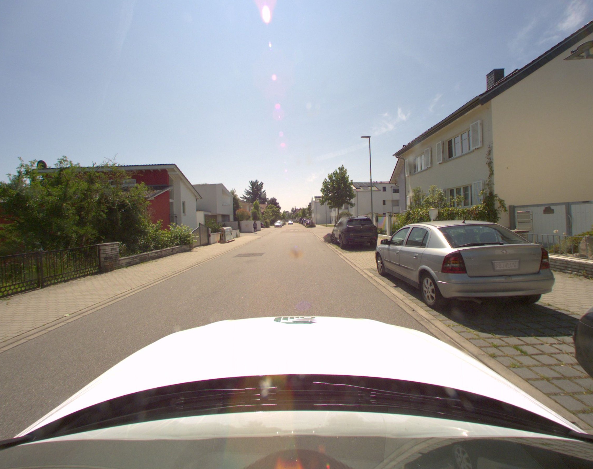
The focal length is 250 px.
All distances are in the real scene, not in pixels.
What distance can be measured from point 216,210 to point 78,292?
29004mm

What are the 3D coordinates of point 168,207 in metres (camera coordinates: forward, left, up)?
(21.24, 10.89, 2.28)

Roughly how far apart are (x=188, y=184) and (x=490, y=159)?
22.5 m

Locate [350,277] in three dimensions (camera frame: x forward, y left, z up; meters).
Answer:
(6.97, -1.45, -1.13)

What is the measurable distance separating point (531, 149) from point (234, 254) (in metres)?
14.8

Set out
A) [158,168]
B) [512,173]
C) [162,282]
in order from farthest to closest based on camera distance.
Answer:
1. [158,168]
2. [512,173]
3. [162,282]

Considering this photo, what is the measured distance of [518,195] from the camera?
38.7ft

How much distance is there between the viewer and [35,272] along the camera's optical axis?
263 inches

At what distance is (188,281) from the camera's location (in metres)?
7.01

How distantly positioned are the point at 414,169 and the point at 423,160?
141 cm

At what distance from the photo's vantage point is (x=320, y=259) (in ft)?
33.6

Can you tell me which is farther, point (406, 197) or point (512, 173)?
point (406, 197)

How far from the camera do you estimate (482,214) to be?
11.7m

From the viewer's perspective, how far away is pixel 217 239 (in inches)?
795

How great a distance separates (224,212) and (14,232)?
2926 cm

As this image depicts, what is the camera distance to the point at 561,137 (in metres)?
11.7

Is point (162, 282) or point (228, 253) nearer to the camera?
point (162, 282)

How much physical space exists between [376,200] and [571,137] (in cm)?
4379

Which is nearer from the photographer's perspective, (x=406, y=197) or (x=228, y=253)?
(x=228, y=253)

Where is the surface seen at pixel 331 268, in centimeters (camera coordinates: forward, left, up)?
(826, -110, -108)

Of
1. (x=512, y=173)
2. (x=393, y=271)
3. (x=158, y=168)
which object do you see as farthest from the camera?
(x=158, y=168)

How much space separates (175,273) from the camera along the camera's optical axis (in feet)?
27.6

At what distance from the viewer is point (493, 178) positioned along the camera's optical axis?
1180 cm
